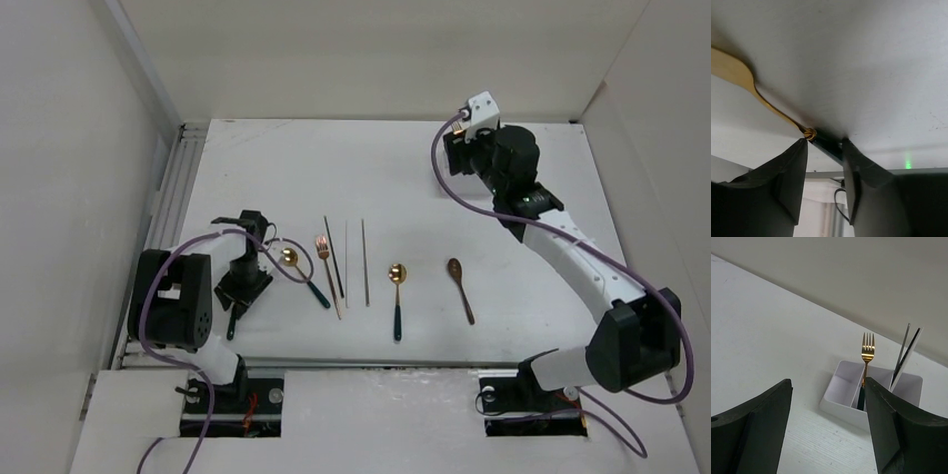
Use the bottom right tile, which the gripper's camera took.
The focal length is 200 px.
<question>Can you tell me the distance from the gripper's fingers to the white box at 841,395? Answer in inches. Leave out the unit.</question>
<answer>11.6</answer>
